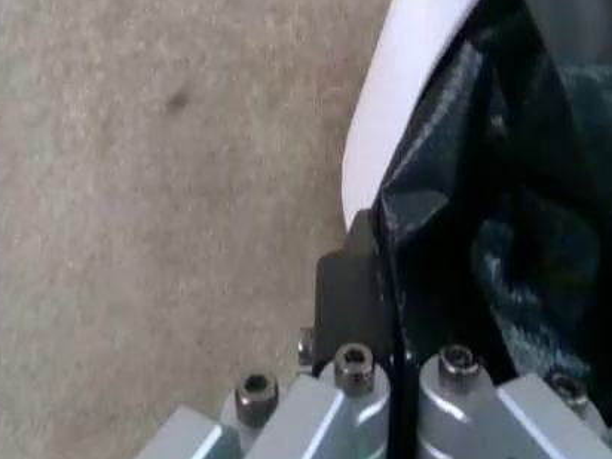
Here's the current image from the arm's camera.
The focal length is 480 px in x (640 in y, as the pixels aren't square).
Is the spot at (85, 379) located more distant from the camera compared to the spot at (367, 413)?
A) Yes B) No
A)
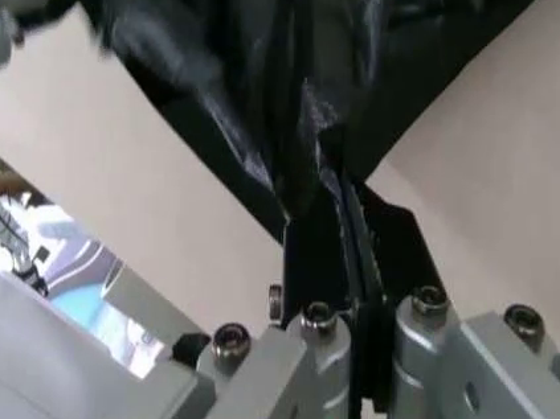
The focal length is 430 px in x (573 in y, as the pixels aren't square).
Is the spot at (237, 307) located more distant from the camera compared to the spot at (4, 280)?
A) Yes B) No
B)
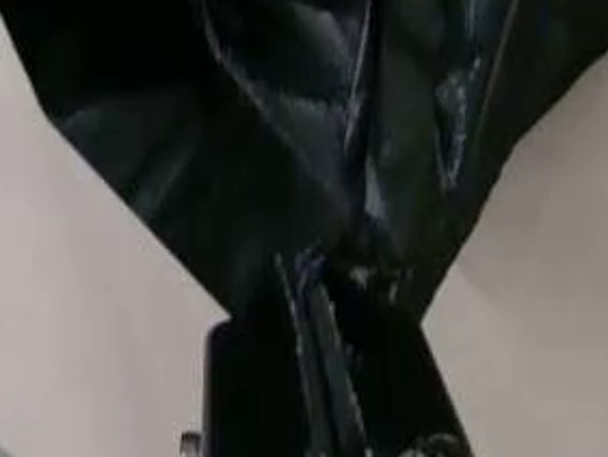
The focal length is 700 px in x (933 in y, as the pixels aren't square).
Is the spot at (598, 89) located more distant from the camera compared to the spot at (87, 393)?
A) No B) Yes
A)
